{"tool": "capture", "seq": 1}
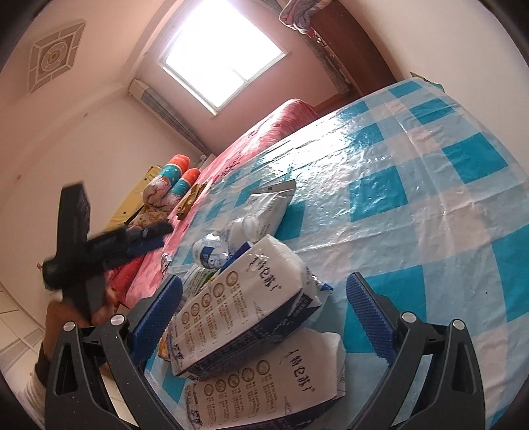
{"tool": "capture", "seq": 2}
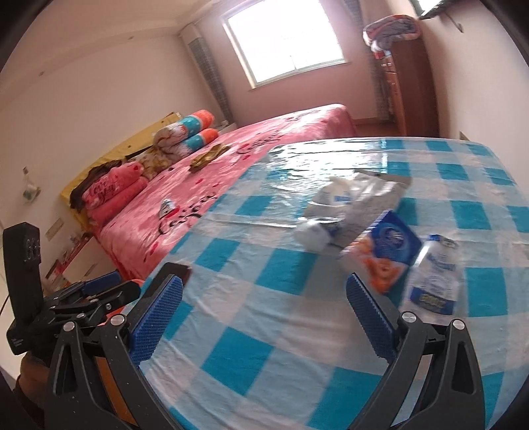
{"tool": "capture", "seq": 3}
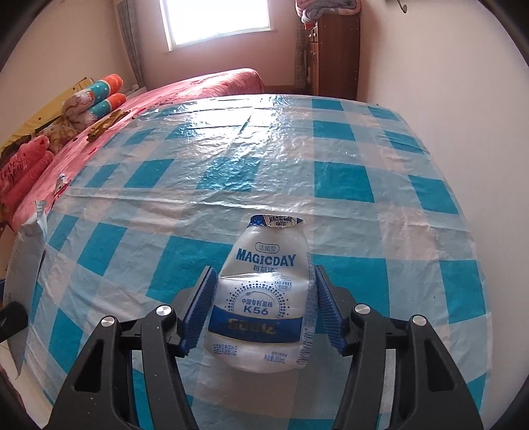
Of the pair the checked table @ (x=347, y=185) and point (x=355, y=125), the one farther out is point (x=355, y=125).
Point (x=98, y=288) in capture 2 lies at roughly 17.6 cm from the camera.
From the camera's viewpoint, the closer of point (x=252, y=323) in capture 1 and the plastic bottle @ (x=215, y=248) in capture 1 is point (x=252, y=323) in capture 1.
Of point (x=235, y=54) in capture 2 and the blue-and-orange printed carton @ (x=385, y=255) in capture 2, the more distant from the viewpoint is point (x=235, y=54) in capture 2.
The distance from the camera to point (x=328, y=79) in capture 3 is 120.7 cm.
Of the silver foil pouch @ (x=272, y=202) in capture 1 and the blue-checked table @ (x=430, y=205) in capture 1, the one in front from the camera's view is the blue-checked table.
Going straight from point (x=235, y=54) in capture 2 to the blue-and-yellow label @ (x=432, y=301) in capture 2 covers 332.9 cm.
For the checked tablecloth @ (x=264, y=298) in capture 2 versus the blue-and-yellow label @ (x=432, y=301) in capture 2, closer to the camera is the blue-and-yellow label.
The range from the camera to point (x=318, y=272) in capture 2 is 20.2 cm.
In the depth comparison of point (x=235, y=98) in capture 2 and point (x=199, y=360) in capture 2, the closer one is point (x=199, y=360) in capture 2.
